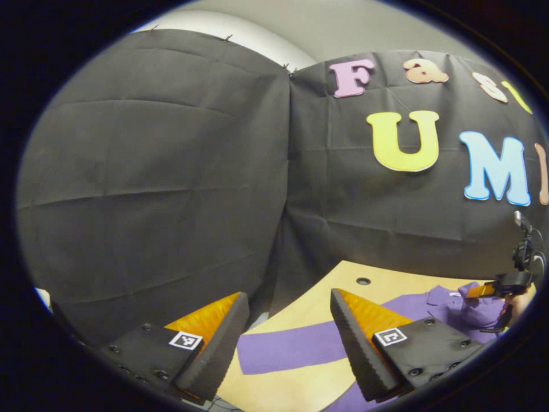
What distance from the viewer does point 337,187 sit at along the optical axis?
0.919 metres

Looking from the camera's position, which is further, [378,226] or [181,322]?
[378,226]

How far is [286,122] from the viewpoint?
119.7 centimetres

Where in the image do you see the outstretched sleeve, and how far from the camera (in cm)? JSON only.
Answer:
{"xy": [293, 346], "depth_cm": 29.3}

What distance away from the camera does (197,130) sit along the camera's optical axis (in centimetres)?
68.4

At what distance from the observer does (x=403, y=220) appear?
65.1 centimetres

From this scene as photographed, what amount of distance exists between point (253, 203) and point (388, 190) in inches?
26.90

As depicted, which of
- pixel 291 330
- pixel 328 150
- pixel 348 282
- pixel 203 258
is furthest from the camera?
pixel 328 150

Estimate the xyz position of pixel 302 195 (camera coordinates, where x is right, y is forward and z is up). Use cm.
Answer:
(17.1, 109.7, 6.9)

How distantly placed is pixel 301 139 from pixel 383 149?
558mm

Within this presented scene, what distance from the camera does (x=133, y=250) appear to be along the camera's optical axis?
48.9 cm

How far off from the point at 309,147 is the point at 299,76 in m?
0.798

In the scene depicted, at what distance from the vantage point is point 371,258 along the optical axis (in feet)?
2.479

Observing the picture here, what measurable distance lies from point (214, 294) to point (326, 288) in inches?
20.85

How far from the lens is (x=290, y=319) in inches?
15.74

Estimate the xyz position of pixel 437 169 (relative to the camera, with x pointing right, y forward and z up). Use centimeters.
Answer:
(68.0, 52.4, 18.4)

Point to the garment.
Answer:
(436, 303)

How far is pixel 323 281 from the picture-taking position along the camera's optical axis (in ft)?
1.967

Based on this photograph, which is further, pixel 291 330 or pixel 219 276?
pixel 219 276
